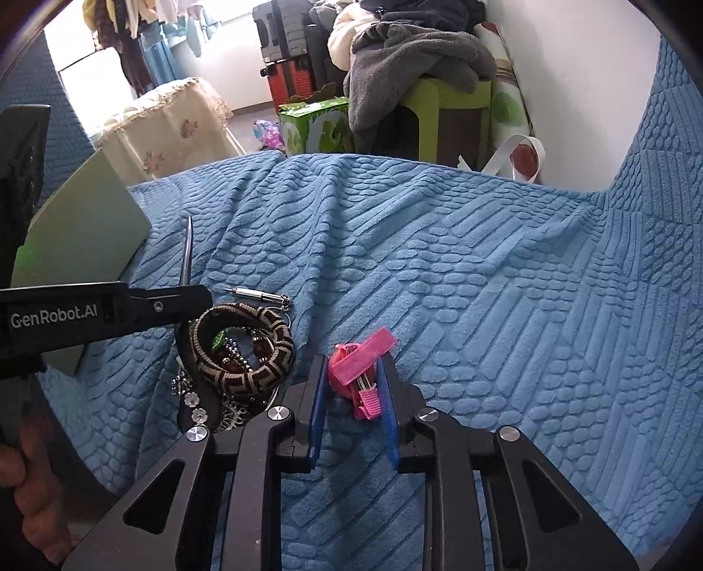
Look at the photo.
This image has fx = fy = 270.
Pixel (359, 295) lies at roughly 152 mm from the camera.
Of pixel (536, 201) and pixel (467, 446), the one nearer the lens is pixel (467, 446).
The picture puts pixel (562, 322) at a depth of 130 mm.
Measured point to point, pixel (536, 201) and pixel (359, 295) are 194 mm apart.
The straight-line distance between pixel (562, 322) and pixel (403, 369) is 109 mm.
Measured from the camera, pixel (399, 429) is 73 mm away.
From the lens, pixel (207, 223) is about 206 mm away.
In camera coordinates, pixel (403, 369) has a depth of 126 mm.
